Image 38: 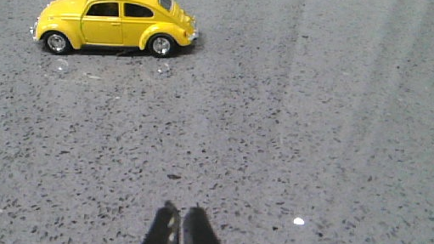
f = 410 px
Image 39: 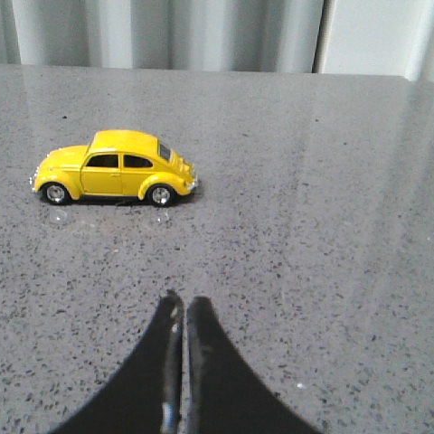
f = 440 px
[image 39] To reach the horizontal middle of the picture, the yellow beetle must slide right.
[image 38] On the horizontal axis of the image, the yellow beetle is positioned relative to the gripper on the left.
